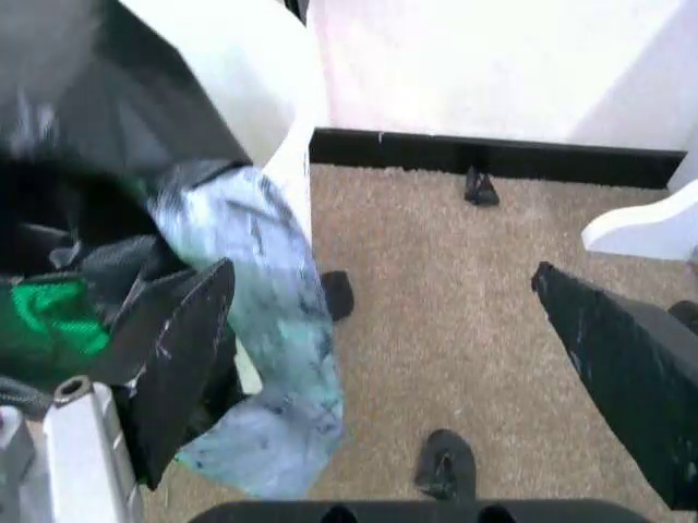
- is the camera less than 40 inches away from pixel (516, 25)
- Yep
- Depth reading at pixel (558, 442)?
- Depth: 15.2 inches.
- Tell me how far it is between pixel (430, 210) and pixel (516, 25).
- About 8.5 inches, straight-line.
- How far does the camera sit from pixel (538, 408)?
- It's roughly 15.9 inches from the lens.
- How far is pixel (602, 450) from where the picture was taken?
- The depth is 14.9 inches.
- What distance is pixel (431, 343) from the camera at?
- The camera is 17.6 inches from pixel (431, 343).
